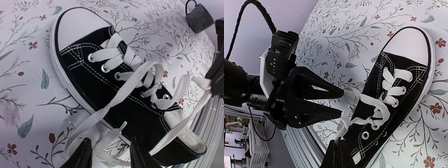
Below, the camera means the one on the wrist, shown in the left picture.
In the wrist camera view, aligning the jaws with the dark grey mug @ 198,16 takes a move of 11.6 in to the right and 6.6 in up.
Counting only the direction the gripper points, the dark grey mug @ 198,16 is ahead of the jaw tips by 11.5 in.
